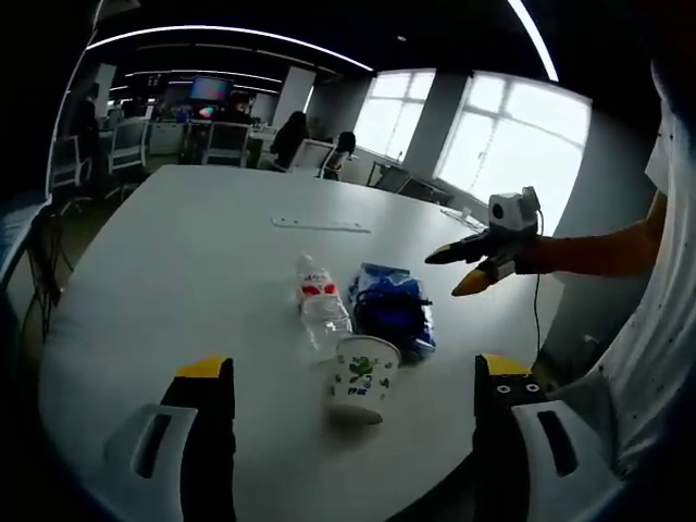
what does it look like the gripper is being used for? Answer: it seems to be lined up to grab one of the items in front of it, probably the cup.
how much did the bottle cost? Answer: can't tell from the photo
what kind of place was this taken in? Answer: looks like an office
Who's closer to the camera, the spot at pixel (321, 225) or the white table at pixel (196, 272)? Answer: the white table
